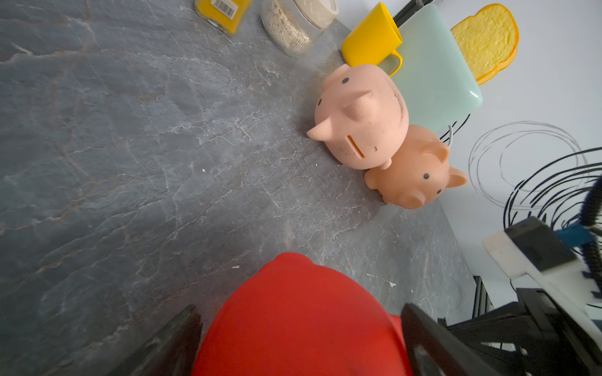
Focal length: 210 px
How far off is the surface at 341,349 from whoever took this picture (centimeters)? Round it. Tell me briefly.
8 centimetres, roughly.

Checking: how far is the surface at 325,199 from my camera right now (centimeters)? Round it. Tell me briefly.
25 centimetres or so.

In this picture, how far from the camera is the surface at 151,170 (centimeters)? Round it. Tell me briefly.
Around 14 centimetres.

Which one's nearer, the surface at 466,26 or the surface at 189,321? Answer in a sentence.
The surface at 189,321 is nearer the lens.

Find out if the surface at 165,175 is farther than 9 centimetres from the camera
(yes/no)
yes

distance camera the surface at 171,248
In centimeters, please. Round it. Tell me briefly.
Around 13 centimetres.

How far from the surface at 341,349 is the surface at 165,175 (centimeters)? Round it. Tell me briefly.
Roughly 14 centimetres.

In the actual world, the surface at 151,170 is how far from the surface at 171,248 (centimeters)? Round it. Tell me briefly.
Just about 5 centimetres.

